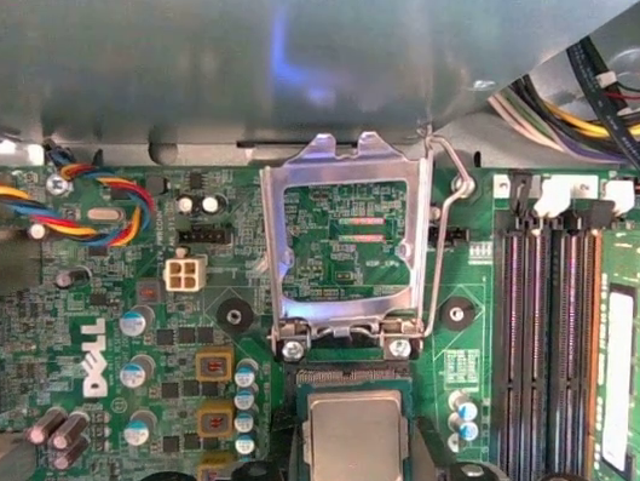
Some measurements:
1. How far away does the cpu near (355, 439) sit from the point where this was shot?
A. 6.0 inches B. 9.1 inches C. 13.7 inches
A.
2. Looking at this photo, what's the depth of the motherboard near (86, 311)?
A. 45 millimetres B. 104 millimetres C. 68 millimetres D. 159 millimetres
D.
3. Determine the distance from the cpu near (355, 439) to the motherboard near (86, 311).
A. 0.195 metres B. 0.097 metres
B.
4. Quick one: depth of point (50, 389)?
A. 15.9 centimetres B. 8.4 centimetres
A.
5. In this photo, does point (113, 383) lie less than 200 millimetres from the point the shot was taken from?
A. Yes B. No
A.
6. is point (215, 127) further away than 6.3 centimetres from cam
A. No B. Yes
B.
